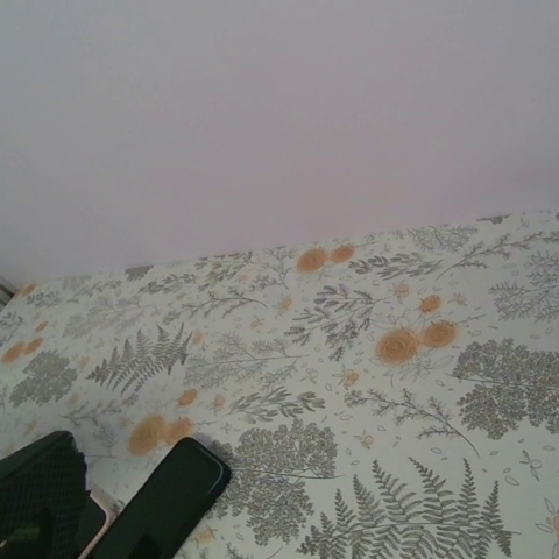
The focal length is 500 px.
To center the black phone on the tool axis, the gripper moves 13.6 centimeters to the left and 28.4 centimeters down.
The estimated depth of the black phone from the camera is 44.7 centimeters.
